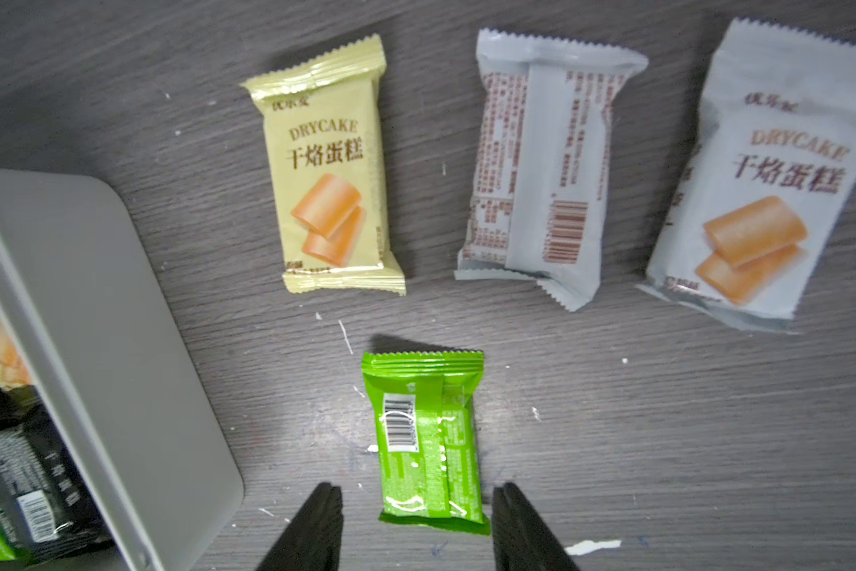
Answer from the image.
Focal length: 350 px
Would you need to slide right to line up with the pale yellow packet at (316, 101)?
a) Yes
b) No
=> b)
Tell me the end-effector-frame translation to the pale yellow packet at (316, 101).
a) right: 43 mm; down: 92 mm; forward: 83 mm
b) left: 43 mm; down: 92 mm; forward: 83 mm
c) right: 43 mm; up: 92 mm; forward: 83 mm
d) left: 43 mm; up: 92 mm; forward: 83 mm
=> d)
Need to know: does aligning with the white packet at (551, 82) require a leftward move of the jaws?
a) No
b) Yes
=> a)
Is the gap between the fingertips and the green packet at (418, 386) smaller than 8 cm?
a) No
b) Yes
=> b)
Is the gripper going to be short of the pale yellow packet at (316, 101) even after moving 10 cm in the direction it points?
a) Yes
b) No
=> b)
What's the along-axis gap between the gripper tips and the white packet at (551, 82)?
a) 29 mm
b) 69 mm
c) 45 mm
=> b)
